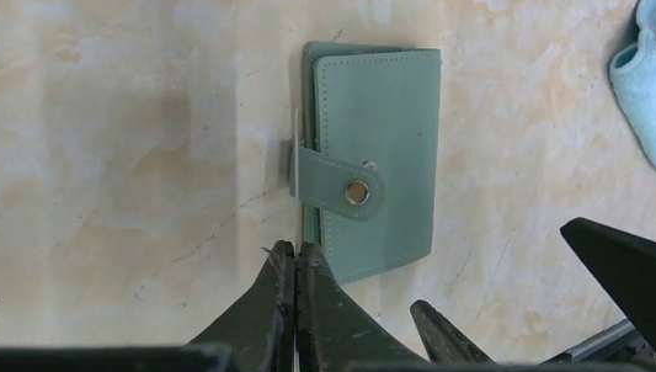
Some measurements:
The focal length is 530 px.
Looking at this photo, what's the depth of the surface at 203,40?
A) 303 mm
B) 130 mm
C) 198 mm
C
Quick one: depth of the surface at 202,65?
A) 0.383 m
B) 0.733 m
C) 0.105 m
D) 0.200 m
D
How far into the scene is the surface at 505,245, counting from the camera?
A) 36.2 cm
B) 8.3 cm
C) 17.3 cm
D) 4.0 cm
A
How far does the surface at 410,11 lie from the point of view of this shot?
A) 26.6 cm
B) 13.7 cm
A
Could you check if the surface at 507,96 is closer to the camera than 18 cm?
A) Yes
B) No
B
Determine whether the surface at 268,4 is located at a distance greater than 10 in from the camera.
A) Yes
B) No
B
